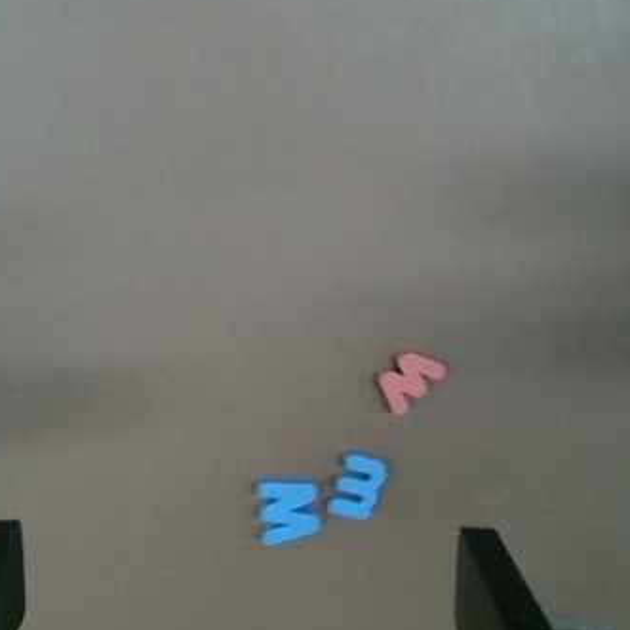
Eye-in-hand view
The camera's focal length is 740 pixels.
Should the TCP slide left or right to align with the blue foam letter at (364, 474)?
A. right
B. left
A
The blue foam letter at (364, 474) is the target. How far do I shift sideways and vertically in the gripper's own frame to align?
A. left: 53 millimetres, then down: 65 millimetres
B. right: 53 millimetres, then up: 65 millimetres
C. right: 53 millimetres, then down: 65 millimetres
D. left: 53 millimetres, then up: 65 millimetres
C
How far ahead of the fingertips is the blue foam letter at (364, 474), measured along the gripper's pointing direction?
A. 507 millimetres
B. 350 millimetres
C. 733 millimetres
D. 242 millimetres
D
